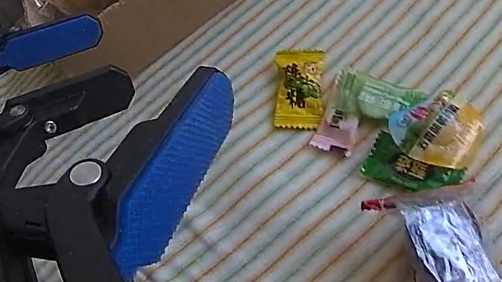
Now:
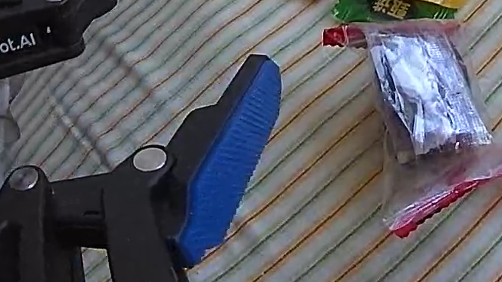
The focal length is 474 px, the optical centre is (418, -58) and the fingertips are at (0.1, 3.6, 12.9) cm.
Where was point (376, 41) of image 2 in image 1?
[409, 215]
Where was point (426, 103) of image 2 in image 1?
[451, 261]
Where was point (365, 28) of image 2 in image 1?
[399, 204]
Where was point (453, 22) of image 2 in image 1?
[464, 182]
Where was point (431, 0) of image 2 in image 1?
[447, 165]
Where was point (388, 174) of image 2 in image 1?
out of view
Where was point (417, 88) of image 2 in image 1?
[444, 250]
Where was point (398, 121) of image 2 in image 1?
[430, 274]
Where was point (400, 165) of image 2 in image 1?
out of view
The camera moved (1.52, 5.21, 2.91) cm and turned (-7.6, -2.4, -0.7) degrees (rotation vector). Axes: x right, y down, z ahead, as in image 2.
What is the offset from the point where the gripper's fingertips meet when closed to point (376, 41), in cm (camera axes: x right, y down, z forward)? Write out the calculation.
Same point in image 1: (409, 215)
Lens distortion: too large to triangulate
Depth by eye ≈ 14.2 cm
Right of the camera = (x - centre x) · depth / focal length = (376 - 418) · 14.2 / 474 = -1.3 cm
Down from the camera = (y - centre y) · depth / focal length = (41 - (-58)) · 14.2 / 474 = 3.0 cm
From the fingertips = (right, down, depth) - fingertips = (-1.3, 3.0, 14.2) - (0.1, 3.6, 12.9) = (-1.4, -0.6, 1.3) cm
Between the fingers? maybe
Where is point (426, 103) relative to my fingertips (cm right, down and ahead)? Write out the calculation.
Same point in image 1: (451, 261)
Lens distortion: too large to triangulate
Depth by eye ≈ 13.0 cm
Right of the camera ≈ 0.2 cm
Down from the camera ≈ 4.6 cm
From the fingertips = (right, down, depth) - fingertips = (0.2, 4.6, 13.0) - (0.1, 3.6, 12.9) = (0.1, 1.0, 0.1) cm
Between the fingers? yes
